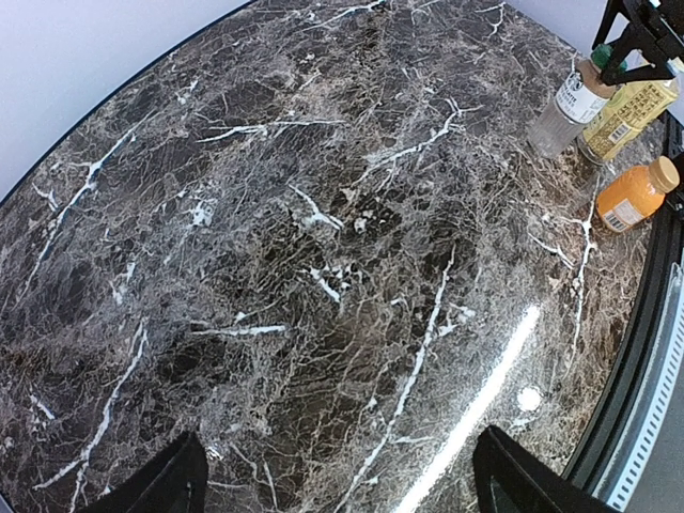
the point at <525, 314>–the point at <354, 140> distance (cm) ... 26.2
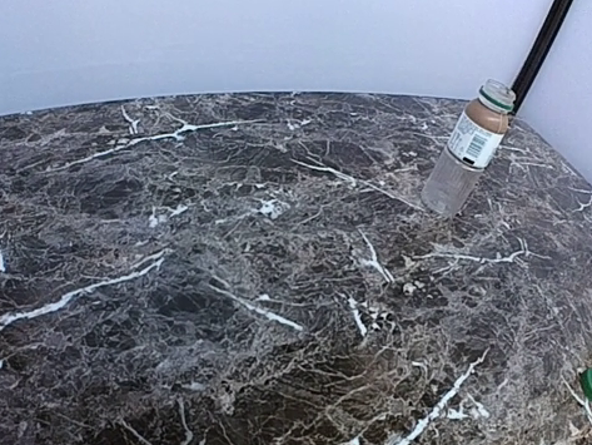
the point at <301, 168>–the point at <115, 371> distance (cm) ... 31.1
